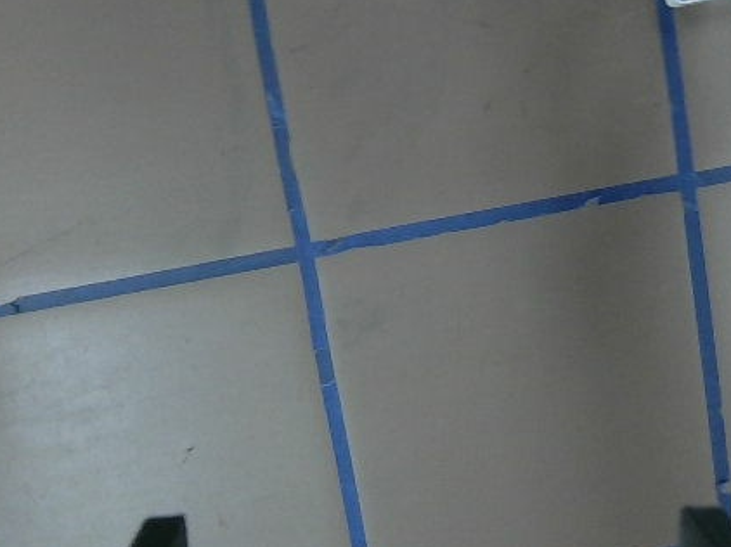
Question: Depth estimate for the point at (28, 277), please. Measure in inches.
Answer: approximately 19.4 inches

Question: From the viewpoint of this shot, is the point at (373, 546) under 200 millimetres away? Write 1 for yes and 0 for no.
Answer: 0

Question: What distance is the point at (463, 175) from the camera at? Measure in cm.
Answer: approximately 48.6 centimetres

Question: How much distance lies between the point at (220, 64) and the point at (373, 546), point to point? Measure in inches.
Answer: approximately 12.5 inches

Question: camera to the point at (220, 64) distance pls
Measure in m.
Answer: approximately 0.472 metres

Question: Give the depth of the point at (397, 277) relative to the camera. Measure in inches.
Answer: approximately 19.5 inches

